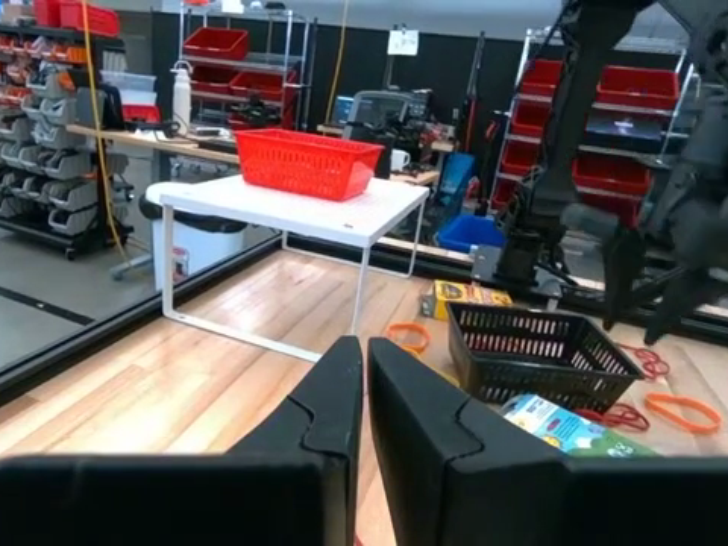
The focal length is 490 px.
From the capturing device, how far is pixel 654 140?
11.723ft

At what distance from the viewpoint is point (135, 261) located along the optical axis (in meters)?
2.65

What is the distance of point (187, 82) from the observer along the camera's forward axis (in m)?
2.48

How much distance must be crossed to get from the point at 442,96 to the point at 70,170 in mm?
2635

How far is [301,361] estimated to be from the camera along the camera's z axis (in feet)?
1.56

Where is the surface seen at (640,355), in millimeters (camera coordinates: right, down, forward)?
(325, 98, 608)

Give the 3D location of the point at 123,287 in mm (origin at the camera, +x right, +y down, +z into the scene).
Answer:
(-1229, 73, 2405)

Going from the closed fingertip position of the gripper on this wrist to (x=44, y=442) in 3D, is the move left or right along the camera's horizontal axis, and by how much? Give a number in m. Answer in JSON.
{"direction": "left", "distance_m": 0.220}

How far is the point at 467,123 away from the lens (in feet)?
12.33

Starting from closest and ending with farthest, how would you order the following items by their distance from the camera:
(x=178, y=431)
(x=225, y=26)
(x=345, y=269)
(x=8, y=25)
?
(x=178, y=431)
(x=345, y=269)
(x=8, y=25)
(x=225, y=26)

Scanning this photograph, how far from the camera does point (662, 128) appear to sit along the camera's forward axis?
3.60 meters

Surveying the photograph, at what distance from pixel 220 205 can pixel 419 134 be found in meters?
2.26

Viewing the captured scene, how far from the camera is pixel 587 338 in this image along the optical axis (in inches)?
21.17

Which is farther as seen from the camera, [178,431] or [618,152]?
[618,152]

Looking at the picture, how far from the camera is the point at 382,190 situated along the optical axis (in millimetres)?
649

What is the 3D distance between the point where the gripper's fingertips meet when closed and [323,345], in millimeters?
408

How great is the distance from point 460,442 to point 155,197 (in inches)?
19.31

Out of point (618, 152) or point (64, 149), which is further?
point (618, 152)

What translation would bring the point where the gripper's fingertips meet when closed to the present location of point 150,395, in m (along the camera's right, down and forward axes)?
(-0.175, 0.080, 0.278)

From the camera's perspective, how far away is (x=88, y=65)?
2.18 metres

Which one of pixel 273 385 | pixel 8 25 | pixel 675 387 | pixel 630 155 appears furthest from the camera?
pixel 630 155

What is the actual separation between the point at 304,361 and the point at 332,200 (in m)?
0.18

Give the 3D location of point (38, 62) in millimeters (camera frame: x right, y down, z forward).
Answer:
(-1702, -1101, 2419)

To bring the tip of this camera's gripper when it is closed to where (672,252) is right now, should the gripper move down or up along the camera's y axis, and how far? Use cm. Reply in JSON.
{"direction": "up", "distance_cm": 3.7}

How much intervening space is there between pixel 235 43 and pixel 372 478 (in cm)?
467.3

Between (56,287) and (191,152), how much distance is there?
1.03m
